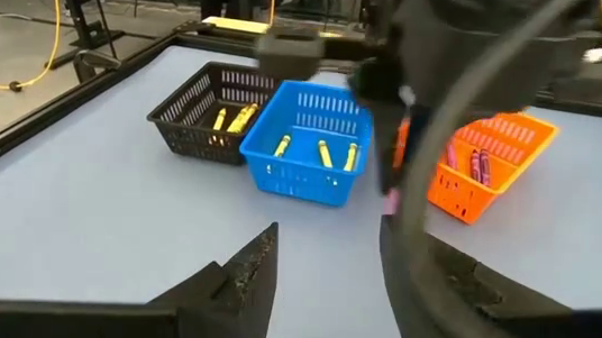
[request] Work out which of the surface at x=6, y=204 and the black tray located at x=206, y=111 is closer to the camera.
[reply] The surface at x=6, y=204
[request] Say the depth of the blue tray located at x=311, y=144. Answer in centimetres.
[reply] 43.7 centimeters
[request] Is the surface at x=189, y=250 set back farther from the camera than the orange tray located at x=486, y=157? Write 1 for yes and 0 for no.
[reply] 0
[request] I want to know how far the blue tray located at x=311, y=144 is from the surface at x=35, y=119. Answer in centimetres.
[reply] 34.1 centimeters
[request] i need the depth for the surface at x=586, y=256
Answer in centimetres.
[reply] 32.7 centimeters
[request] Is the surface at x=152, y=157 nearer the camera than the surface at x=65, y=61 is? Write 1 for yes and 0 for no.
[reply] 1
